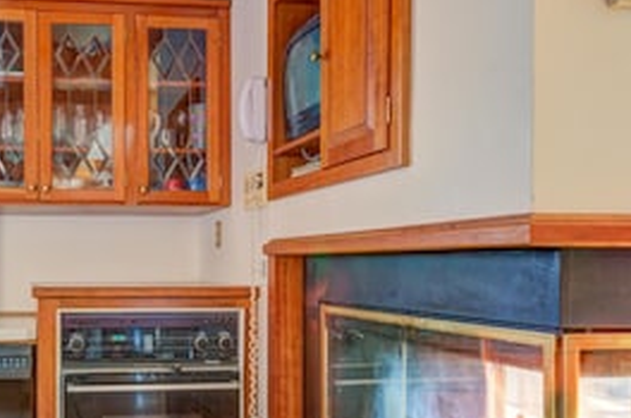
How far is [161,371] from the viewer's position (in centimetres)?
242

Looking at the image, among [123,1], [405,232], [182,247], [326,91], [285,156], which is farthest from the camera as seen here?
[182,247]

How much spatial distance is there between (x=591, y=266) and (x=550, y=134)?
0.22m

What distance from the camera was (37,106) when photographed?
104 inches

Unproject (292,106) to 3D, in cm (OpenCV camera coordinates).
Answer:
(-9, -31, 224)

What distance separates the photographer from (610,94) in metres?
1.20

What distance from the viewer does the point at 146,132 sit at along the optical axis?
2809 mm

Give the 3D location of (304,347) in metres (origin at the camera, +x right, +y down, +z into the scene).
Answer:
(-0.04, 0.44, 2.23)

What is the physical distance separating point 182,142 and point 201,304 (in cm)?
76

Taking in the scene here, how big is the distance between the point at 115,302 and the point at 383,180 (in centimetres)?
118

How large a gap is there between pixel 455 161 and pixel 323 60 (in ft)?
2.25

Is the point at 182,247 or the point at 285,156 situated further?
the point at 182,247

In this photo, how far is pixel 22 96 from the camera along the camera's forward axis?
2.66m

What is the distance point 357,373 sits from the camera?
194cm

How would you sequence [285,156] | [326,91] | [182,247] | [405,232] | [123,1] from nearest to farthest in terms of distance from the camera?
[405,232], [326,91], [285,156], [123,1], [182,247]

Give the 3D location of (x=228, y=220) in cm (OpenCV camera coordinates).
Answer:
(-37, 5, 288)

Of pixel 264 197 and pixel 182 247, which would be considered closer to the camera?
pixel 264 197

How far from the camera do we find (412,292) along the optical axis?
163 centimetres

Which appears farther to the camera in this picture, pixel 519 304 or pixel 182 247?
pixel 182 247

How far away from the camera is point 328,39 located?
6.26 feet

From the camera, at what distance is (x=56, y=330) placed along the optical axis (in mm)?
2299

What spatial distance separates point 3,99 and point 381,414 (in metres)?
1.92

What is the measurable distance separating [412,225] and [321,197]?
530mm
